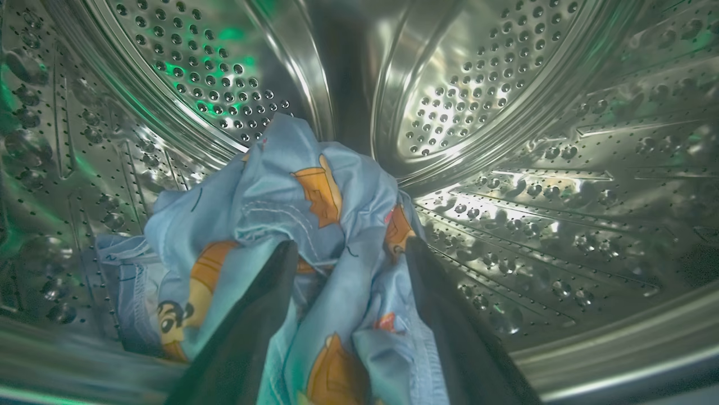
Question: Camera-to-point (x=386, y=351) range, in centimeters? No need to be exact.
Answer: Close to 11 centimeters.

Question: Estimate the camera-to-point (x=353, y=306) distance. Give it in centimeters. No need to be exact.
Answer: Maybe 12 centimeters.

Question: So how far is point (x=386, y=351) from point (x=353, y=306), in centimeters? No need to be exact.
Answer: Somewhere around 2 centimeters.

